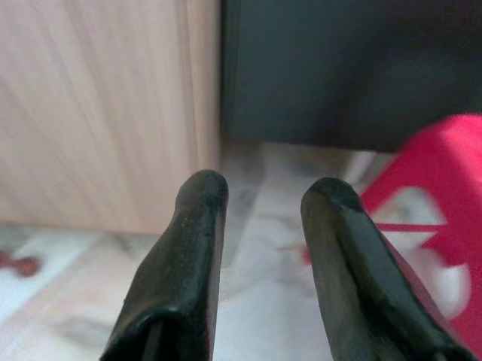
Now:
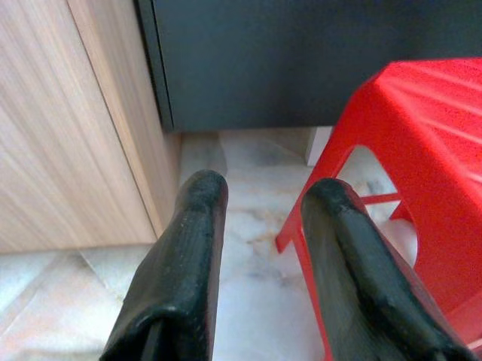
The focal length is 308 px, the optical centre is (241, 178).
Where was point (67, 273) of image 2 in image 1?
[111, 253]
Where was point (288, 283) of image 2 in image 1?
[312, 291]
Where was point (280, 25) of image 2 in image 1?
[346, 55]
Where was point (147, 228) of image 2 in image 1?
hidden
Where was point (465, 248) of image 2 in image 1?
out of view
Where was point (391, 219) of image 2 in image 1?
[421, 247]
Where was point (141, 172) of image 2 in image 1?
hidden
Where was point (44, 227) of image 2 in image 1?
[104, 210]
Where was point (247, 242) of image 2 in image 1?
[277, 249]
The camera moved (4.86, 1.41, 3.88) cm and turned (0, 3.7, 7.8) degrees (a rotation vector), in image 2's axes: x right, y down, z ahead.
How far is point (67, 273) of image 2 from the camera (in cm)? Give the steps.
Match in image 1: (111, 253)
Lens distortion: small
Corrected for the turn = (111, 253) rotated by (0, -3.7, -7.8) degrees = (99, 274)
Shift in x = 99 − 67 = 32 px
Pixels from centre = 99 − 241 = -142 px
Depth = (focal length × move right − pixels from centre × move ahead) / shift = (308 × 4.86 − (-142) × 3.88) / 32 = (1496.88 − (-550.96)) / 32 = 2047.84 / 32 = 64.0 cm
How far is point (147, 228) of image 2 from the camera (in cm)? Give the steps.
Match in image 1: hidden, so can't triangulate
Depth ≈ 52.5 cm
